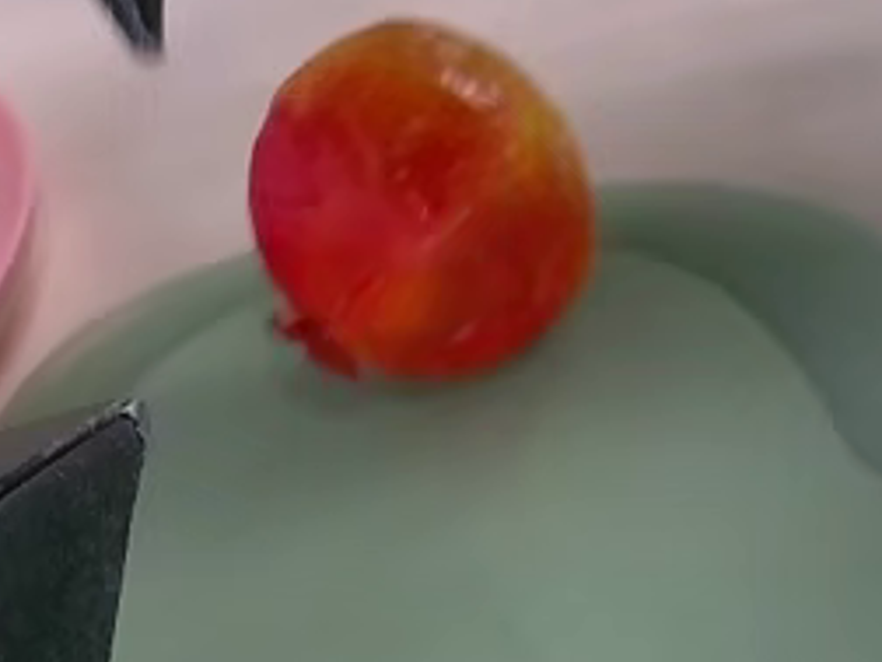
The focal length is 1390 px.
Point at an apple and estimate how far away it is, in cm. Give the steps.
Position in the image: (425, 197)
Opposite edges: (421, 22), (421, 380)
Size in pixels = 380 - 22 = 358 px
True size: about 6.7 cm
Depth = focal length * true size / size in pixels = 1390 * 6.7 / 358 = 26.0 cm
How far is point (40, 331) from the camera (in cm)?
32.2
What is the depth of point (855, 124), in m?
0.318
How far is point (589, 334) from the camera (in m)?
0.282
